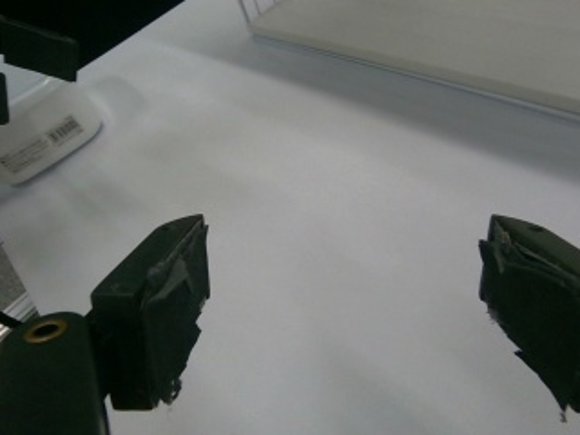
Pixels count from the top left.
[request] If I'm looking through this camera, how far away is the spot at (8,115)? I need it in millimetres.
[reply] 183 mm
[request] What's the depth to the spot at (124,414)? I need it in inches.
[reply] 7.9 in
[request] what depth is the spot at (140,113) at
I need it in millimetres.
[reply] 374 mm
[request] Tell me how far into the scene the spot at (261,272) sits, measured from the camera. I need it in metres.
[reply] 0.230 m
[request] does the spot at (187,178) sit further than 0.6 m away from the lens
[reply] nope
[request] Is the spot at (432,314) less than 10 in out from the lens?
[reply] yep
